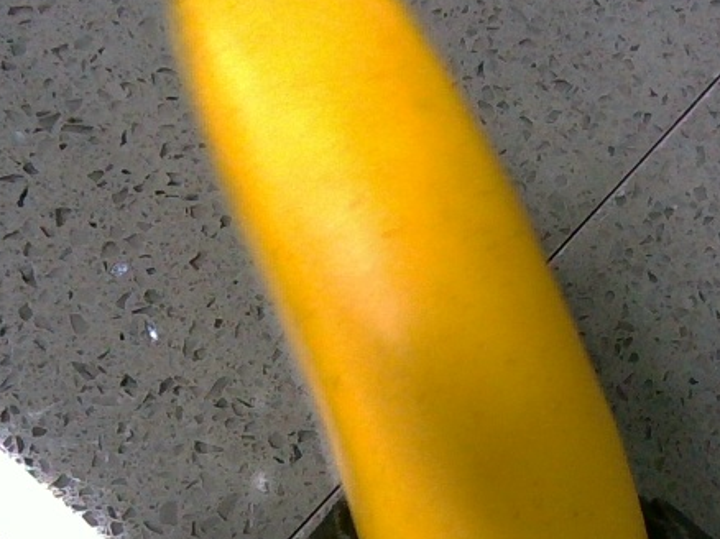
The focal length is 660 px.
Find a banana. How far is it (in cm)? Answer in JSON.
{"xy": [438, 428], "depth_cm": 7.5}
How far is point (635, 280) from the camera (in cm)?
13.6
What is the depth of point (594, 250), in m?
0.135
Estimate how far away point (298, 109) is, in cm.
7.9
